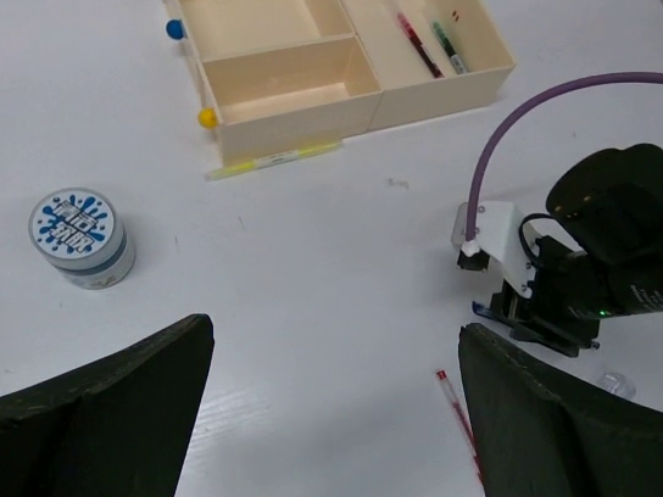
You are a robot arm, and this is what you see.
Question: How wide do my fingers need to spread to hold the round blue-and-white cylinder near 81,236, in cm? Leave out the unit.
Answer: 6

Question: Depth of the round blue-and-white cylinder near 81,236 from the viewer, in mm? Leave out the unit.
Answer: 369

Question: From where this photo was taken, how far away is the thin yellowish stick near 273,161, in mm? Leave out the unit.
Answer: 502

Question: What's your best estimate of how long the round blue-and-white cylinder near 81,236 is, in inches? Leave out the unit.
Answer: 4

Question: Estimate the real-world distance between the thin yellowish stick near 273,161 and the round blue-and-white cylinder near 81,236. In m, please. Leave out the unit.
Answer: 0.20

